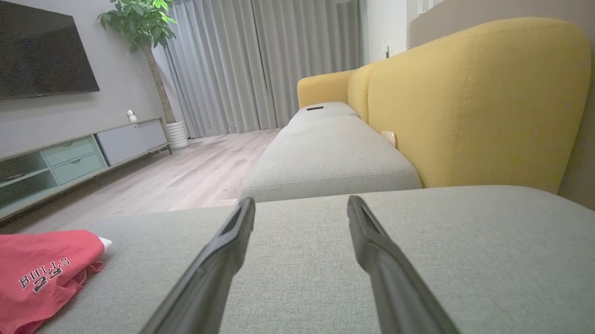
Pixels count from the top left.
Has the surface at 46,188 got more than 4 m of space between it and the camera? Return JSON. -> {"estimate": false}
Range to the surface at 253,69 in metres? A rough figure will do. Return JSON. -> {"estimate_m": 3.5}
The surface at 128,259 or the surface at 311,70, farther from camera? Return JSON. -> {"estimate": "surface at 311,70"}
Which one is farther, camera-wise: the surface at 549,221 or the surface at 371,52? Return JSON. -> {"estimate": "surface at 371,52"}
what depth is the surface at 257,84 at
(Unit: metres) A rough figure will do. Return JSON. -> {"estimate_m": 3.6}
